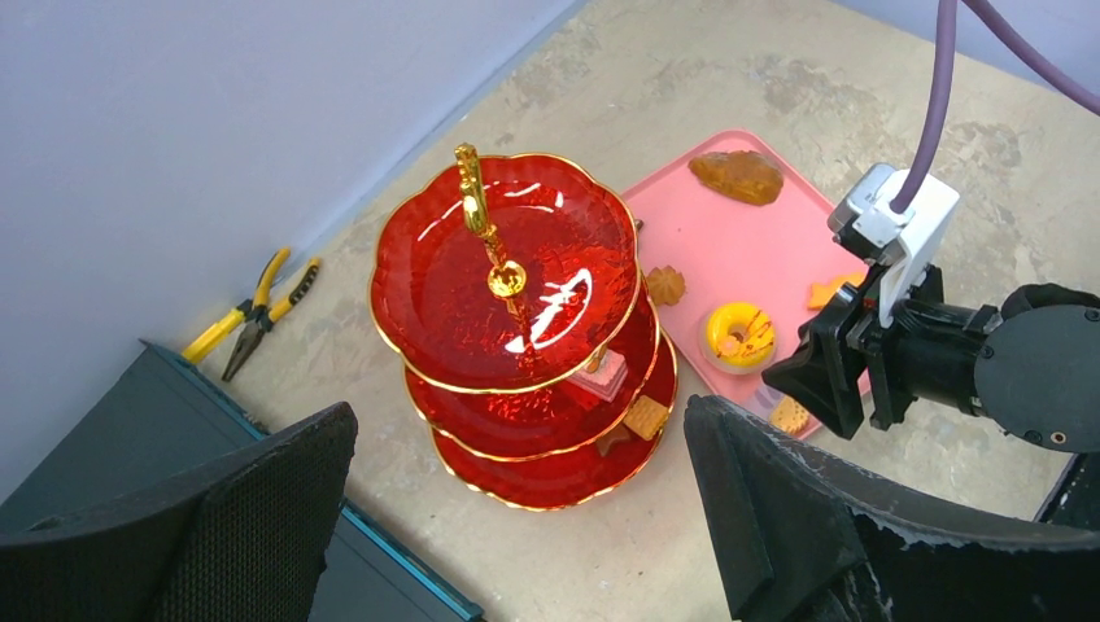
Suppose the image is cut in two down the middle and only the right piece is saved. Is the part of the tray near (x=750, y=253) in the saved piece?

yes

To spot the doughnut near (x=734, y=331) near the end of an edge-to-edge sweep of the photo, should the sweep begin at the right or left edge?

left

